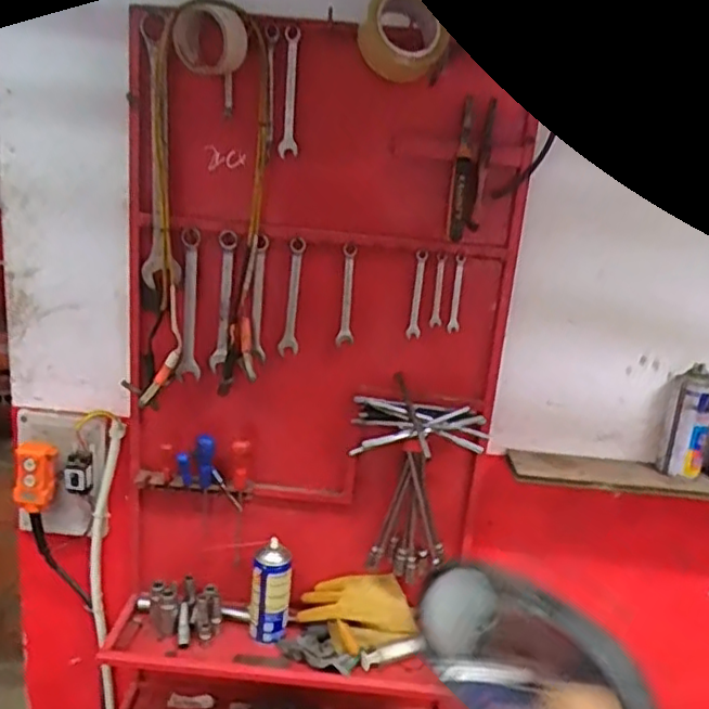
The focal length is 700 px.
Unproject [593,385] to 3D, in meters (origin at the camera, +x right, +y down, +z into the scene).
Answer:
(0.378, 0.049, 1.108)

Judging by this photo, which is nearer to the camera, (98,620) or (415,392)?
(415,392)

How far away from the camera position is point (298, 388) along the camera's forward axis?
3.585ft

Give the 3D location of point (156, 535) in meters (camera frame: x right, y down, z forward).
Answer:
(-0.338, 0.308, 1.195)

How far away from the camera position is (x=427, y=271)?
40.80 inches

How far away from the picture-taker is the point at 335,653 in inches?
44.16

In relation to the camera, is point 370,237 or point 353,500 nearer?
point 370,237

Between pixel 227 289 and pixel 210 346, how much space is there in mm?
96

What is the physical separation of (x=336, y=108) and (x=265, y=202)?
0.165 metres

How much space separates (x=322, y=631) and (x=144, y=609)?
0.990 ft

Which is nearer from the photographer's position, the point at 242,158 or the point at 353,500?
the point at 242,158

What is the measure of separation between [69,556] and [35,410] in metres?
0.272

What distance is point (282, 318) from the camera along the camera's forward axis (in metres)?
1.067

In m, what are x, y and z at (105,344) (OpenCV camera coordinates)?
(-0.386, -0.016, 1.086)

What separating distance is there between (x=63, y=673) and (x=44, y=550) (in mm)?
277

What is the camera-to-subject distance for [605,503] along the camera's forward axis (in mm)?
1146

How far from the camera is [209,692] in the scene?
1297 millimetres

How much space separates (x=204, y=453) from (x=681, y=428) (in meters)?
0.741

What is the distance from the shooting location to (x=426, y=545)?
114.1cm

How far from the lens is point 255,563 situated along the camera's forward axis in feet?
3.731

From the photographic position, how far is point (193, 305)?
3.500ft
